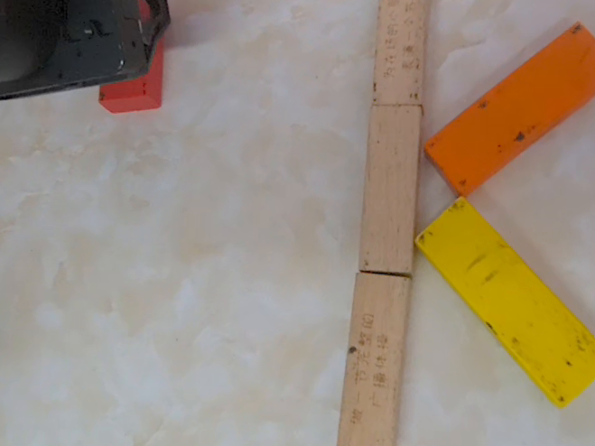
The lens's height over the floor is 11.3 inches.
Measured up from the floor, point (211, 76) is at 0.0 inches.
